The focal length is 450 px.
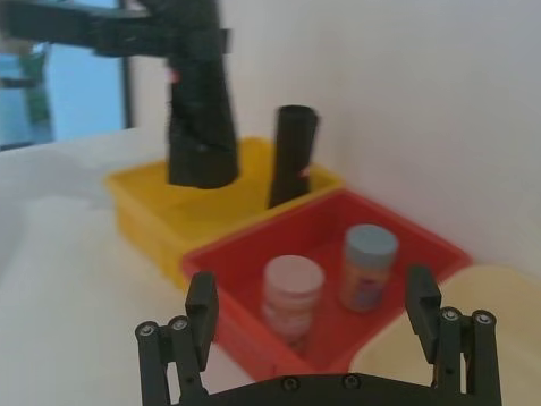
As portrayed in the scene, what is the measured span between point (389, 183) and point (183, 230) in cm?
25.9

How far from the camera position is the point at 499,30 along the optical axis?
38.5 cm

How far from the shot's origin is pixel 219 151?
43.0cm

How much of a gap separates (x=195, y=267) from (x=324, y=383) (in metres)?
0.308

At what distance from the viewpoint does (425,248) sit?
46.9cm

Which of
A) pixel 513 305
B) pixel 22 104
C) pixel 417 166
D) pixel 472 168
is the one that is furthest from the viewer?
pixel 22 104

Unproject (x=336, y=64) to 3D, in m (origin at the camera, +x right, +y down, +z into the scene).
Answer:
(0.081, -0.170, 0.539)

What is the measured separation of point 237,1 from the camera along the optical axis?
63.8cm

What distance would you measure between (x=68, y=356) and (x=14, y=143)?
2.239 metres

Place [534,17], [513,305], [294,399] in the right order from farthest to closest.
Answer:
[513,305]
[534,17]
[294,399]

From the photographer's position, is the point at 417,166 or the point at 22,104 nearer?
the point at 417,166

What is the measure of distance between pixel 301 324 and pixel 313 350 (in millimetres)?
51

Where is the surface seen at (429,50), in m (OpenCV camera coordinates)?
(0.162, -0.156, 0.443)

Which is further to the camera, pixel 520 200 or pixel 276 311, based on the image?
pixel 520 200

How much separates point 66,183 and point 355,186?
392mm

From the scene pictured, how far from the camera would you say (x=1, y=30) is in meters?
0.358

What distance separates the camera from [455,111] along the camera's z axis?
0.441 meters

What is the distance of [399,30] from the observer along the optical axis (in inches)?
18.11

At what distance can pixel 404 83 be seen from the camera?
47.6cm

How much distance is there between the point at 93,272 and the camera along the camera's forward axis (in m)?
0.479

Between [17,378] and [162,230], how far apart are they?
168mm

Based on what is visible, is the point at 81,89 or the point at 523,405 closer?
the point at 523,405

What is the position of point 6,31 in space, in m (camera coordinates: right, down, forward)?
(-0.210, -0.137, 0.360)
